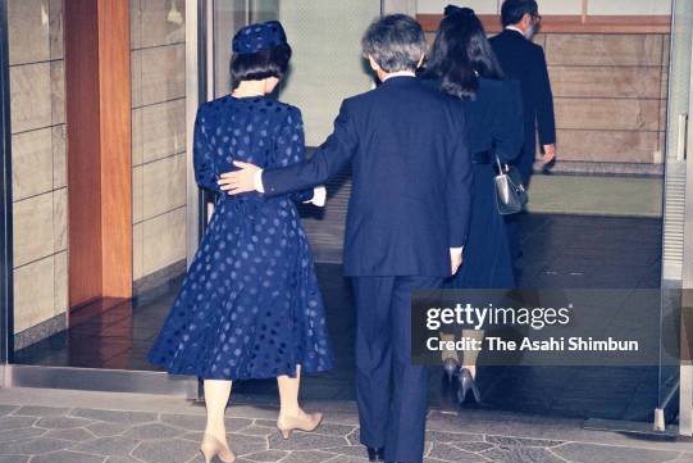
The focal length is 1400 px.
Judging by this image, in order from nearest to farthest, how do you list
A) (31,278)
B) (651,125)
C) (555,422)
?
(555,422)
(31,278)
(651,125)

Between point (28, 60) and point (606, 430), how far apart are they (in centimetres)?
323

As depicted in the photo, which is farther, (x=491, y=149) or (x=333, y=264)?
(x=333, y=264)

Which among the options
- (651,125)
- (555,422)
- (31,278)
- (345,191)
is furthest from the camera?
(651,125)

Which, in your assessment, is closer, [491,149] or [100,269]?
[491,149]

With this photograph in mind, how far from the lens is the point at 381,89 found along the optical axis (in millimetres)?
4746

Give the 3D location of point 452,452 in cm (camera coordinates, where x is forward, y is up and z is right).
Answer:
(525, -83, 40)

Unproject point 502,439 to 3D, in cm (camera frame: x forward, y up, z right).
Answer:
(541, -80, 61)

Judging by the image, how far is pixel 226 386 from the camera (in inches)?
201

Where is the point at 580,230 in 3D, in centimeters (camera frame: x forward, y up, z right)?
(1023, 1, 171)

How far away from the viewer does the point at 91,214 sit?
7710 mm

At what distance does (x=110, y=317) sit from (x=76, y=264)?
15.1 inches

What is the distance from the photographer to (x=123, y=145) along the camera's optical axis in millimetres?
7736

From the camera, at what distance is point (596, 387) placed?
627cm

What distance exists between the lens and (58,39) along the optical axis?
7055 millimetres

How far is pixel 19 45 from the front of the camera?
21.6ft

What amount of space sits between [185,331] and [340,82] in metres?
2.35

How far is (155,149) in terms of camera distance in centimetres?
762

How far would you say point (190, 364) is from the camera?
5093 millimetres

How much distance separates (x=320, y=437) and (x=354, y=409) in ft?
1.40

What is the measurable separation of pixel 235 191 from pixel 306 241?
41cm

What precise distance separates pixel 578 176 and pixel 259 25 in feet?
26.3

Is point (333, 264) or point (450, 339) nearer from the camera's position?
point (450, 339)
